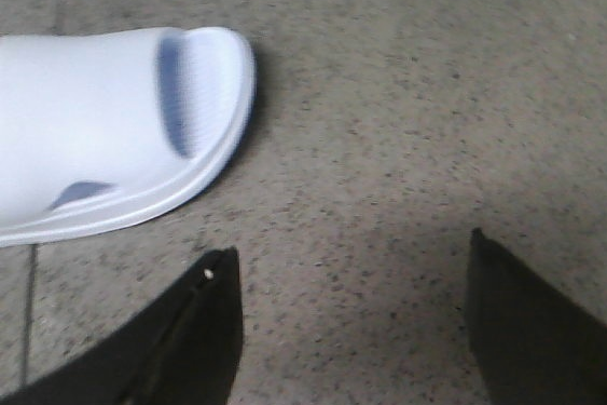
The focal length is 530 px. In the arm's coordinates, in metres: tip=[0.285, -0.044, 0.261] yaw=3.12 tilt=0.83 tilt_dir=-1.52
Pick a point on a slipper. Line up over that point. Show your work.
Slipper: pixel (121, 122)
Going straight down, the gripper lands at: (379, 352)
Gap right in the image ≈ -0.120 m
Gap up in the image ≈ 0.103 m
Image right, in the arm's axes = (cos(yaw), sin(yaw)) = (cos(3.12), sin(3.12)) = (-1.000, 0.022)
Image up, in the arm's axes = (-sin(yaw), cos(yaw)) = (-0.022, -1.000)
Move = gap right · image right + gap up · image up = -0.120 · (-1.000, 0.022) + 0.103 · (-0.022, -1.000) = (0.118, -0.106) m
New position = tip + move = (0.285, -0.044) + (0.118, -0.106) = (0.403, -0.150) m
Distance to move = √(0.118² + (-0.106)²) = 0.159 m
Already lined up (within 0.02 m)? 0.159 ≥ 0.02, so no
